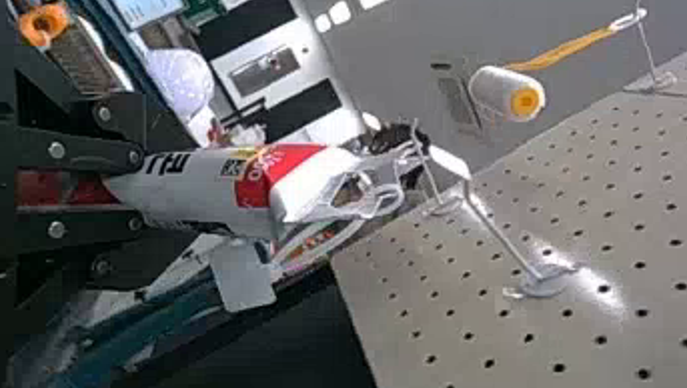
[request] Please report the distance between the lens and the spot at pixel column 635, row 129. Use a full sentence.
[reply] The range from the camera to the spot at pixel column 635, row 129 is 40.3 cm.
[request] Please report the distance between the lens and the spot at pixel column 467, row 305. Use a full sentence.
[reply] The range from the camera to the spot at pixel column 467, row 305 is 31.2 cm.
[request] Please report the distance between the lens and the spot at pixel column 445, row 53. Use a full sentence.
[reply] The range from the camera to the spot at pixel column 445, row 53 is 375.6 cm.
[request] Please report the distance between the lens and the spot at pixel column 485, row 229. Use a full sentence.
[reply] The range from the camera to the spot at pixel column 485, row 229 is 38.4 cm.
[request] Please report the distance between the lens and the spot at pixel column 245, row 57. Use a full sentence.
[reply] The range from the camera to the spot at pixel column 245, row 57 is 726.0 cm.
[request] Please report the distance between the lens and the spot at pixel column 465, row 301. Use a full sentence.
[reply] The range from the camera to the spot at pixel column 465, row 301 is 31.7 cm.
